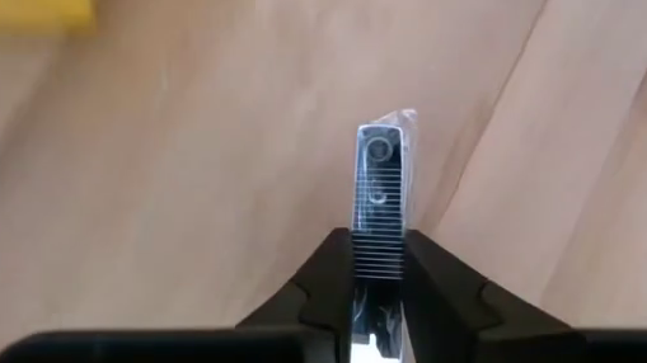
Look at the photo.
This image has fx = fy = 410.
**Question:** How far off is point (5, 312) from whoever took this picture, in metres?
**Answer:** Approximately 0.127 metres

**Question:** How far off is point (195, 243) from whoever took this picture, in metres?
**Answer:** Approximately 0.132 metres

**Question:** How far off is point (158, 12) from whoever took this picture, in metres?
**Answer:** Approximately 0.132 metres

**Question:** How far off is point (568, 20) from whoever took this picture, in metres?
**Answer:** Approximately 0.143 metres

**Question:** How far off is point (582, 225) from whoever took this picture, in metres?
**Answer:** Approximately 0.142 metres

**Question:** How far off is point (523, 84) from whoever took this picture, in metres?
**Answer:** Approximately 0.141 metres

